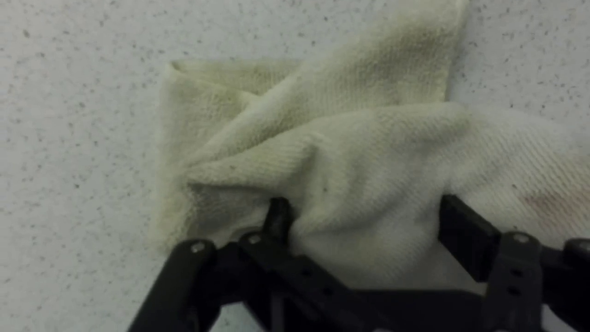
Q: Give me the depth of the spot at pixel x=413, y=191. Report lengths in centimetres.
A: 15 cm
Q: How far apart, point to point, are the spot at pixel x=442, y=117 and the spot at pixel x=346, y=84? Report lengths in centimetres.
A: 4 cm
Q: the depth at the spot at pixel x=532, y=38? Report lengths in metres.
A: 0.15 m
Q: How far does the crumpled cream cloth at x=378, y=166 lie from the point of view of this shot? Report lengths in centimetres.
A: 14 cm
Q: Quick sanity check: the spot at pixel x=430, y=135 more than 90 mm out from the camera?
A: Yes
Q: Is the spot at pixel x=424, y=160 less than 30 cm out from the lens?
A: Yes
